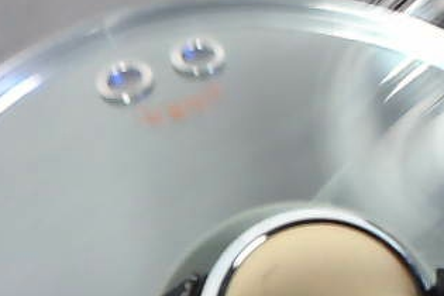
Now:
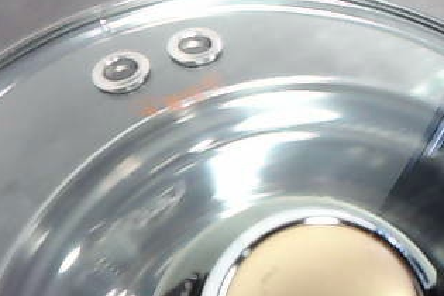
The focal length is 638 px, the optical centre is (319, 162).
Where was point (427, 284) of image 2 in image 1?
moved
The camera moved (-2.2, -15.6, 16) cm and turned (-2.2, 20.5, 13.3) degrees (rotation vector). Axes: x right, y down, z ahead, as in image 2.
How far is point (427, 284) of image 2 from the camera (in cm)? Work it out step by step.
In image 1: it moved, so can't triangulate
Depth ≈ 11.7 cm
